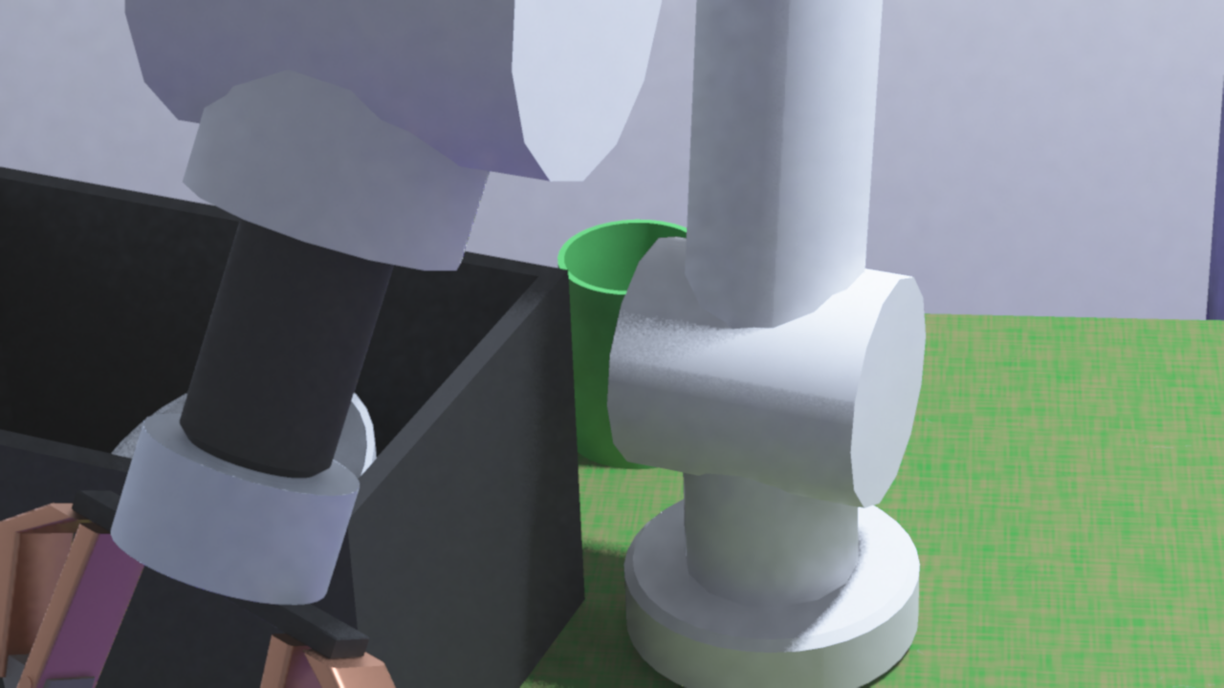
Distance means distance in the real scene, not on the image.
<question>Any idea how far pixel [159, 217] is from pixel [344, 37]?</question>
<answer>About 0.62 meters</answer>
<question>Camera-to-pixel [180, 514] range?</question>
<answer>About 0.77 meters</answer>
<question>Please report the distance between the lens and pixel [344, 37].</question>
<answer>About 0.73 meters</answer>
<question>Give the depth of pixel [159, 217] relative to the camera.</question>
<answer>About 1.34 meters</answer>
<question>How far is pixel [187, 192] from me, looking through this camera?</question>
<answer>About 1.93 meters</answer>
